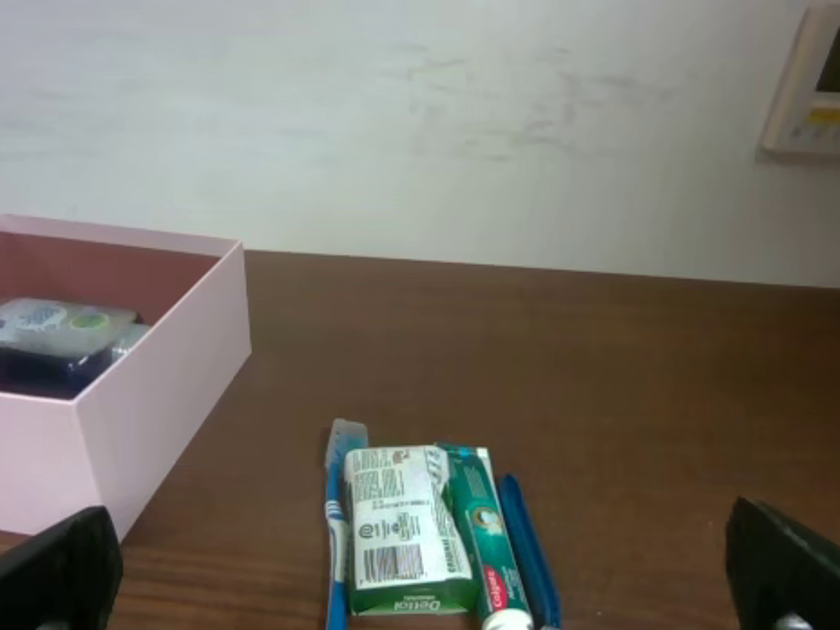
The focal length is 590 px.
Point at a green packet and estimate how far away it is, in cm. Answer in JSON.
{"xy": [410, 563], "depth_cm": 25.5}
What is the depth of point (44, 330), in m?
0.372
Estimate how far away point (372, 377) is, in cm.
43.3
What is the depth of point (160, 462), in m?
0.321
